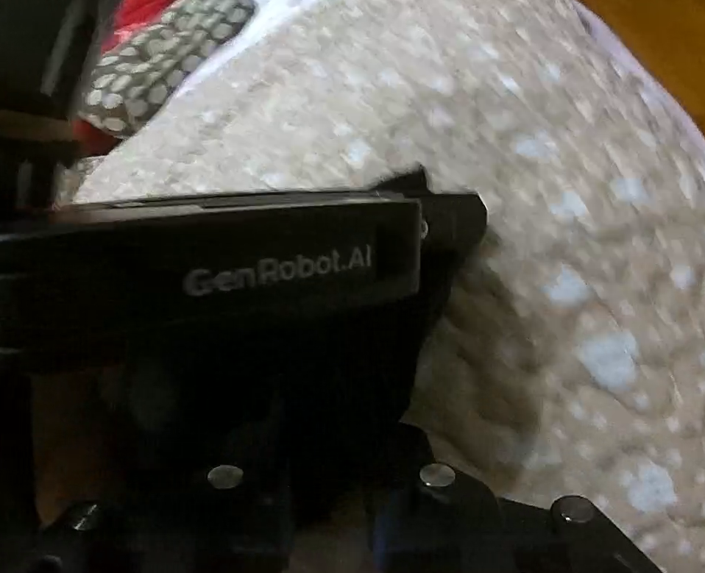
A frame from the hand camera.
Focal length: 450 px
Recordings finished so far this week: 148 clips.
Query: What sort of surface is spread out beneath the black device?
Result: A beige quilted cloth with pale patches
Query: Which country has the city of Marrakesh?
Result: Morocco
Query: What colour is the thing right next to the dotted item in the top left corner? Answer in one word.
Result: Red
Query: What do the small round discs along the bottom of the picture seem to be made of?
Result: They seem to be made of shiny metal.
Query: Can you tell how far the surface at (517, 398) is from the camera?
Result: 11.9 centimeters
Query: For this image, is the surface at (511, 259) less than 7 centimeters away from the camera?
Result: no
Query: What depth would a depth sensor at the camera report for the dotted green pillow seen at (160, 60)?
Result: 73.6 centimeters
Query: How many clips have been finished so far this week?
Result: 148 clips
